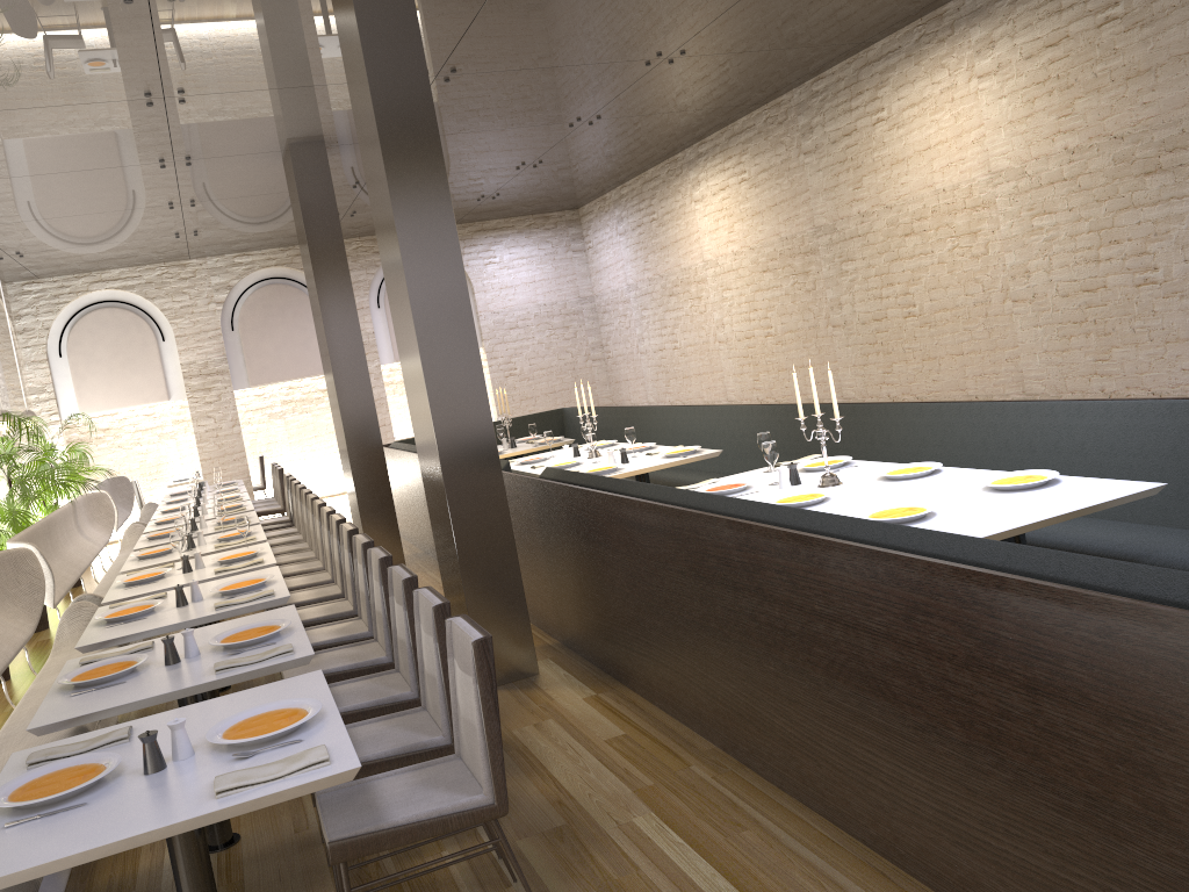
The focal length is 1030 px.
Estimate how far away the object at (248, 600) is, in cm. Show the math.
Opposite edges: (214, 607), (274, 591)
Actual size: about 29.8 cm
Size in the image = sqrt((274 - 214)^2 + (607 - 591)^2) = 62 px
Distance = focal length * actual size / size in the image = 1030 * 29.8 / 62 = 495.1 cm
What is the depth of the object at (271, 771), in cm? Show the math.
Opposite edges: (214, 787), (328, 753)
Actual size: about 30.0 cm
Size in the image = sqrt((328 - 214)^2 + (787 - 753)^2) = 119 px
Distance = focal length * actual size / size in the image = 1030 * 30.0 / 119 = 259.7 cm
